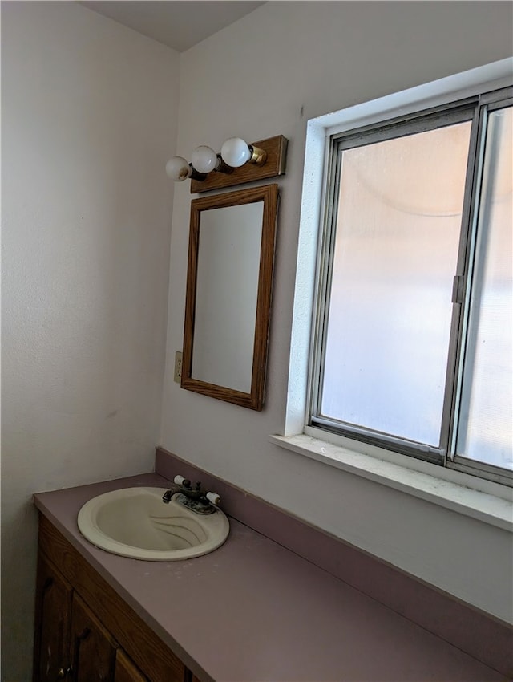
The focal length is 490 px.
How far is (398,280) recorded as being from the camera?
1.34 meters

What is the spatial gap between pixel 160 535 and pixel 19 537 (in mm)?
480

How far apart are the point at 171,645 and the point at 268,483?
56 cm

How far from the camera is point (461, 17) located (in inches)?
43.0

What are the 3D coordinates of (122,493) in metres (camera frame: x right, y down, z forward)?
(-0.48, 0.54, 1.73)

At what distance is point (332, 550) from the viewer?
132cm

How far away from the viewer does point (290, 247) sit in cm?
148

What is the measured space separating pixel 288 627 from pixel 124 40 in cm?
192

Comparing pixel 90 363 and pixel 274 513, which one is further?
pixel 90 363

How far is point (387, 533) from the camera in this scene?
1.21m

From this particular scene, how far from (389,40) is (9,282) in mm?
1311

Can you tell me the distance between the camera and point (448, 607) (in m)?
1.08

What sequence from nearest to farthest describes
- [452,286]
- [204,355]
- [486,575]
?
[486,575] < [452,286] < [204,355]

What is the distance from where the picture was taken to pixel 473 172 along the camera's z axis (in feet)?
3.83

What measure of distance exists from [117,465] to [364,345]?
3.53ft

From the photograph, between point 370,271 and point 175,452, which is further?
point 175,452

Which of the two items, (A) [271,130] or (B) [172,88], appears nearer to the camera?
(A) [271,130]

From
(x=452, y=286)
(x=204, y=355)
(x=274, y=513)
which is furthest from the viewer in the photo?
(x=204, y=355)

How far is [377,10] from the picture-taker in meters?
1.25

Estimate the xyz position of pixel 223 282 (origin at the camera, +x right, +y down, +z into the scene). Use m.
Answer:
(-0.12, -0.20, 1.69)

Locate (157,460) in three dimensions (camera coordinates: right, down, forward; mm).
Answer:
(-401, 482, 1976)

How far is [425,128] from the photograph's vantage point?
1.29 metres

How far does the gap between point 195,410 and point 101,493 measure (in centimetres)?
44
